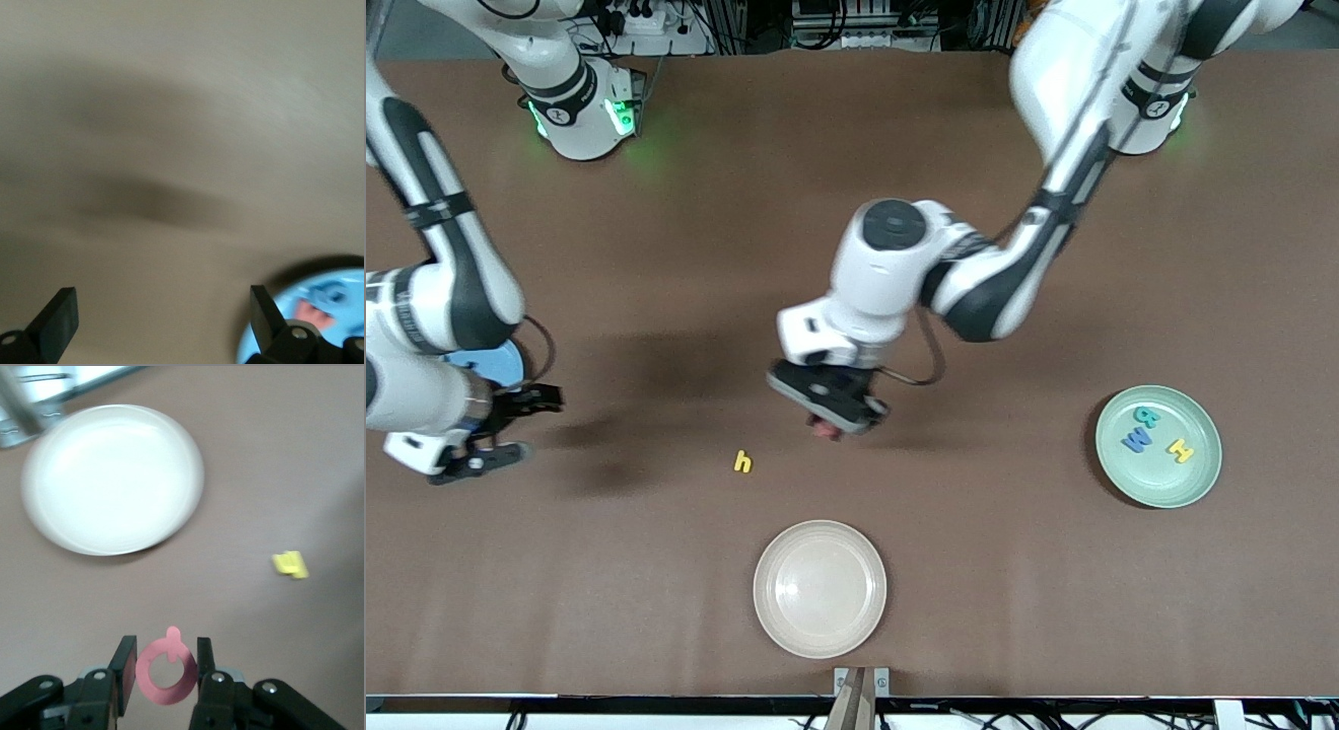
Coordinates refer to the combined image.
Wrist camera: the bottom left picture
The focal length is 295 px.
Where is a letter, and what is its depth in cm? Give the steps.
Position in the image: (143, 673)
Opposite edges: (151, 642), (180, 700)
Size in the image = sqrt((180 - 151)^2 + (700 - 642)^2) = 65 px
Physical size ≈ 3.2 cm
Depth = focal length * physical size / size in the image = 295 * 3.2 / 65 = 14.5 cm
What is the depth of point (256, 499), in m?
0.37
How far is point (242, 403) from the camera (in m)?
0.40
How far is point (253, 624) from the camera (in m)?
0.33
